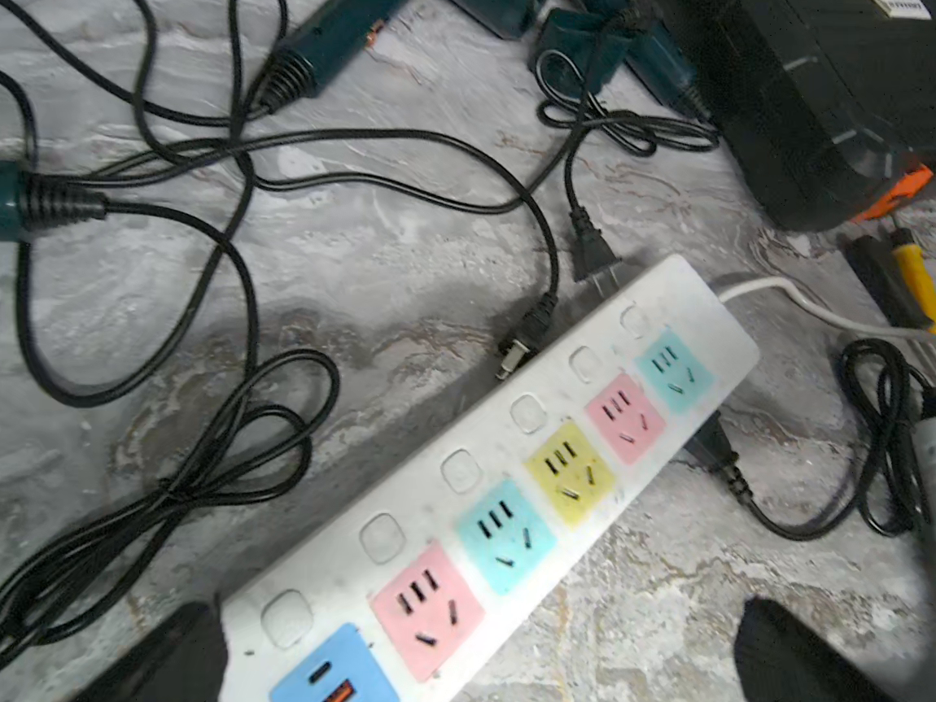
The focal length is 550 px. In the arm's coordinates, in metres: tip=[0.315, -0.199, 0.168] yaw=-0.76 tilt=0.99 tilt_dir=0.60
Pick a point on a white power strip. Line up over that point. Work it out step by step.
White power strip: at (361, 631)
Where the gripper would land: (380, 638)
Error right in the image ≈ -0.008 m
Error up in the image ≈ 0.002 m
Image right, in the arm's axes = (cos(yaw), sin(yaw)) = (cos(-0.76), sin(-0.76)) = (0.725, -0.689)
Image up, in the arm's axes = (-sin(yaw), cos(yaw)) = (0.689, 0.725)
Move = error right * image right + error up * image up = -0.008 * (0.725, -0.689) + 0.002 * (0.689, 0.725) = (-0.004, 0.007) m
Target = tip + move = (0.315, -0.199) + (-0.004, 0.007) = (0.311, -0.192) m
Distance to move = sqrt((-0.004)^2 + 0.007^2) = 0.008 m
Already lined up (within 0.02 m)? 0.008 < 0.02, so yes
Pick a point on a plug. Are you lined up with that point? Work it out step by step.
Plug: at (524, 340)
Where the gripper would land: (380, 638)
Error right in the image ≈ 0.063 m
Error up in the image ≈ 0.126 m
Image right, in the arm's axes = (cos(yaw), sin(yaw)) = (cos(-0.76), sin(-0.76)) = (0.725, -0.689)
Image up, in the arm's axes = (-sin(yaw), cos(yaw)) = (0.689, 0.725)
Move = error right * image right + error up * image up = 0.063 * (0.725, -0.689) + 0.126 * (0.689, 0.725) = (0.132, 0.048) m
Target = tip + move = (0.315, -0.199) + (0.132, 0.048) = (0.447, -0.151) m
Distance to move = sqrt(0.132^2 + 0.048^2) = 0.140 m
Lined up (within 0.02 m)? 0.140 >= 0.02, so no
